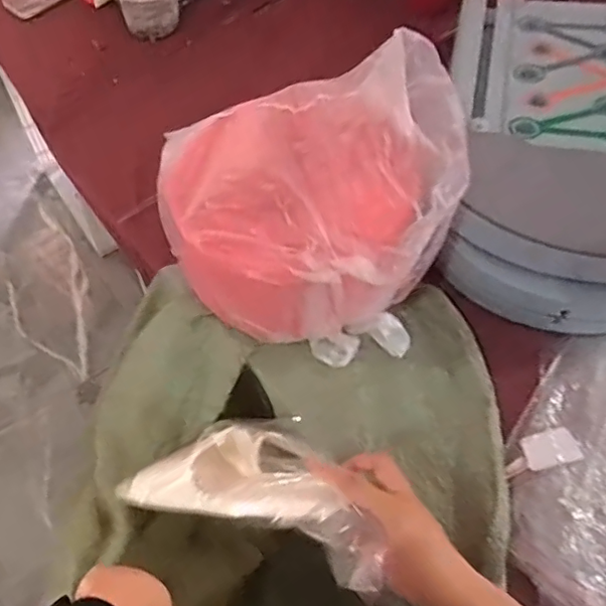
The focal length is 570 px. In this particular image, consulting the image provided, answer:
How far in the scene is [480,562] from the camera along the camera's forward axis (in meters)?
0.52

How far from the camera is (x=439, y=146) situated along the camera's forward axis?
543mm

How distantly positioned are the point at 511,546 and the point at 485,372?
0.560ft

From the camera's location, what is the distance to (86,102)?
0.90 meters

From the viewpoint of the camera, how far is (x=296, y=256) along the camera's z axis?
53.0 centimetres

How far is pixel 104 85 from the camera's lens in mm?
923

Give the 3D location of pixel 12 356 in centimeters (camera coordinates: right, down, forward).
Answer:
(-68.4, 12.6, 125.0)

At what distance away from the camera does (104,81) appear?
0.92 metres

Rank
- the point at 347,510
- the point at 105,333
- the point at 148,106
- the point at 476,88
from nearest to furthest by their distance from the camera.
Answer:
the point at 347,510 < the point at 476,88 < the point at 148,106 < the point at 105,333

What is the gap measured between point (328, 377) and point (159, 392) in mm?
194

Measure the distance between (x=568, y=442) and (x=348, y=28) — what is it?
28.49 inches

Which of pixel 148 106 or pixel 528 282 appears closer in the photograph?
pixel 528 282

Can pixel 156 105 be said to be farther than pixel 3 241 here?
No

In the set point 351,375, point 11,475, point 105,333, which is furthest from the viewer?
point 105,333

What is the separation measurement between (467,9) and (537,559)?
0.71m

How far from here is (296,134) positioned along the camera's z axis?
2.086 ft

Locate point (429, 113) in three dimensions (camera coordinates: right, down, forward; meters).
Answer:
(0.113, -0.175, 0.569)

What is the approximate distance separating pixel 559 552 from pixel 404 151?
0.38 metres

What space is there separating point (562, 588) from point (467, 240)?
1.091ft

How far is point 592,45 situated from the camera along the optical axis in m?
0.80

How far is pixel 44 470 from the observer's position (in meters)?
1.15

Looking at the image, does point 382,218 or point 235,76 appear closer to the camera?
point 382,218

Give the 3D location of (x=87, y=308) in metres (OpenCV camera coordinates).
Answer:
(-0.532, 0.014, 1.337)
